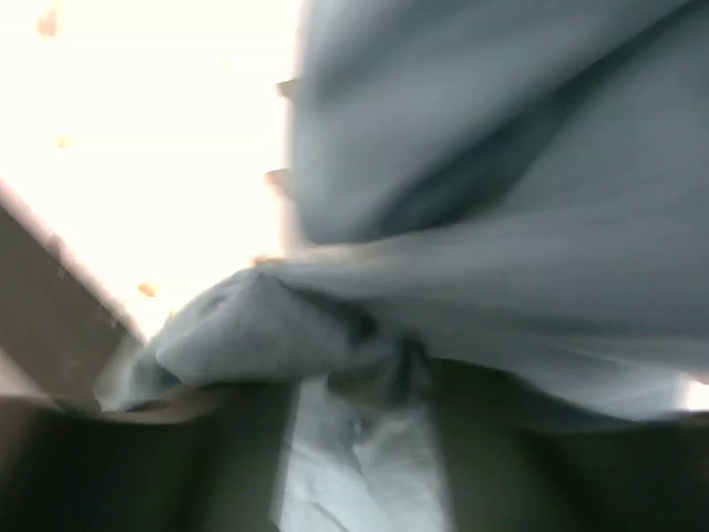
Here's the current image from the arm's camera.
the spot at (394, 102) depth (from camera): 118 mm
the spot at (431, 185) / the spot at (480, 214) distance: 16 mm
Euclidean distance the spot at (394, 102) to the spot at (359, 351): 69 mm
